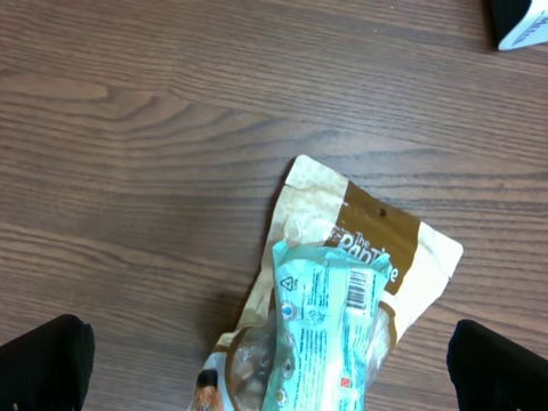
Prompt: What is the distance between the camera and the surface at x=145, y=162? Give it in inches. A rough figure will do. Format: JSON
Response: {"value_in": 12}

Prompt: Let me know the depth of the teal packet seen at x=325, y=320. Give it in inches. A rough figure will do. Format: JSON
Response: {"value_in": 9}

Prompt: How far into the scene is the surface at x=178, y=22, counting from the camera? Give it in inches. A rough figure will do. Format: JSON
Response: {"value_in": 12}

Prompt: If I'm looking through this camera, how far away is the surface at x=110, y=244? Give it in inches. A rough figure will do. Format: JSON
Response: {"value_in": 12}

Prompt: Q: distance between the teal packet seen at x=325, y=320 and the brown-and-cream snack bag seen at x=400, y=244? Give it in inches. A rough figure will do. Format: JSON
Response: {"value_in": 3}

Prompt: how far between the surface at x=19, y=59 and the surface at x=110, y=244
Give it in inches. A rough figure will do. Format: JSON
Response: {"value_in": 7}

